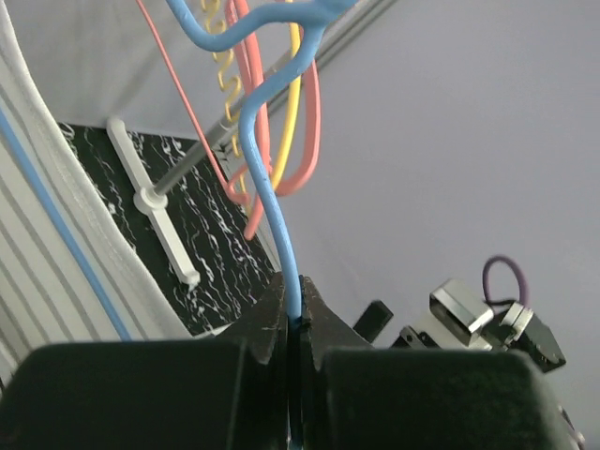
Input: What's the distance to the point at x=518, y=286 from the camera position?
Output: approximately 29.4 inches
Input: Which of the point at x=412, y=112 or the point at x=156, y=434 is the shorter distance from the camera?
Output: the point at x=156, y=434
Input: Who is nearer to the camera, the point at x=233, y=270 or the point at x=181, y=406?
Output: the point at x=181, y=406
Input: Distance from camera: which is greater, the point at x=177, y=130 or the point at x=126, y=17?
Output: the point at x=177, y=130
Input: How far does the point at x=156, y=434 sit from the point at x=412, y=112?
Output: approximately 34.1 inches
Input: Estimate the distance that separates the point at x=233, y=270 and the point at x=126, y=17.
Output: approximately 20.0 inches
